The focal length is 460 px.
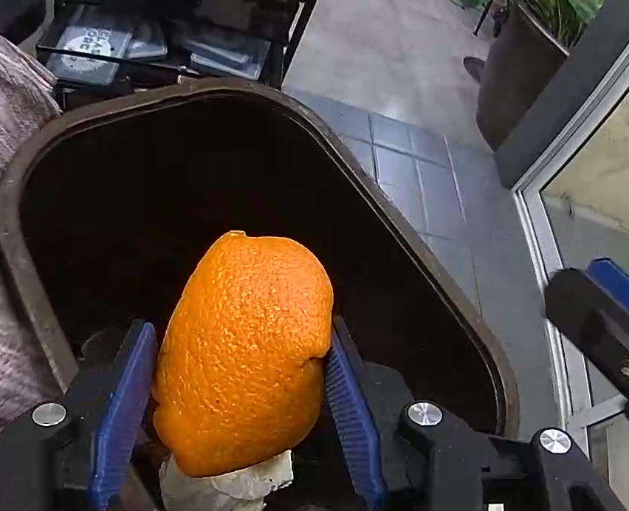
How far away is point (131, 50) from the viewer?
21.03 inches

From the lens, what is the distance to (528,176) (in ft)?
4.68

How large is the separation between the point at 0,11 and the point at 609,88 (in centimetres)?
149.8

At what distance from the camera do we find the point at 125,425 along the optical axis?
0.08 metres

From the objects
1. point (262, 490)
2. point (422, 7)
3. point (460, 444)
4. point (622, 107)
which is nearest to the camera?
point (460, 444)

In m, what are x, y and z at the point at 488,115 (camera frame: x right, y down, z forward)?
(0.762, -0.573, 1.779)

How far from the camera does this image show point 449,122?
1.76 m

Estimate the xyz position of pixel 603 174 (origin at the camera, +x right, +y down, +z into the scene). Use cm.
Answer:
(102.2, -24.7, 133.2)

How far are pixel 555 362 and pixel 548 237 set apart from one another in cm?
40.1

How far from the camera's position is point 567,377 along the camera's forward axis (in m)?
1.12

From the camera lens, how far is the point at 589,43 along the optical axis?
1.08 metres

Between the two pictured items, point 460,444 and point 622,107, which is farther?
point 622,107

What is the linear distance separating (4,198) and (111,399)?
15.3cm

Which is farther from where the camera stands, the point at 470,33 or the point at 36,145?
the point at 470,33

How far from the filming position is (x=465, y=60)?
2240 mm

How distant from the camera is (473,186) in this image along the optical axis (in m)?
1.47

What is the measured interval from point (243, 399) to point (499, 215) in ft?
4.86

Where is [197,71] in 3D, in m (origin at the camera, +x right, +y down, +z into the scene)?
(-0.153, -0.248, 0.561)

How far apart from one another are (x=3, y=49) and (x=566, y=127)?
4.740ft

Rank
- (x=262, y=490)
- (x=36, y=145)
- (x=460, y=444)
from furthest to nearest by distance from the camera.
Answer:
(x=262, y=490) > (x=36, y=145) > (x=460, y=444)

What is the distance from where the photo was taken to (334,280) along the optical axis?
32.5cm

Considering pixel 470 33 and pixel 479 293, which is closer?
pixel 479 293

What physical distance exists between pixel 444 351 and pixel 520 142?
140.1 centimetres
